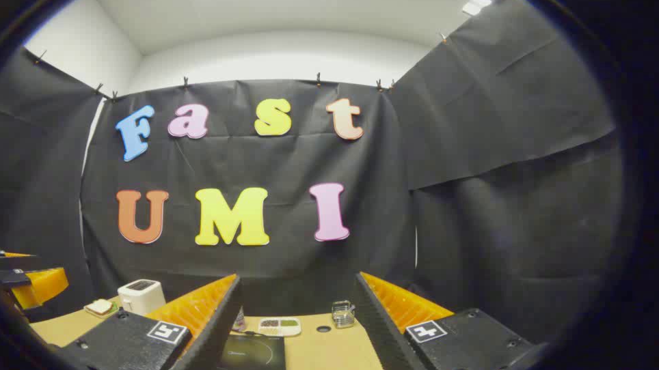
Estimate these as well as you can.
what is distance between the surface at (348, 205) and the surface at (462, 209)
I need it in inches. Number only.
20.9

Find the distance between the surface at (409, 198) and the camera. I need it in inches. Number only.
42.7

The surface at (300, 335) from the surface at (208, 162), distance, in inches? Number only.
38.9

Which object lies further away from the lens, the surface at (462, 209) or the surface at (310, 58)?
surface at (310, 58)

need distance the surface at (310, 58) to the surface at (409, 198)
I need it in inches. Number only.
68.3

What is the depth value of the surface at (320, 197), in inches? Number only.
41.1

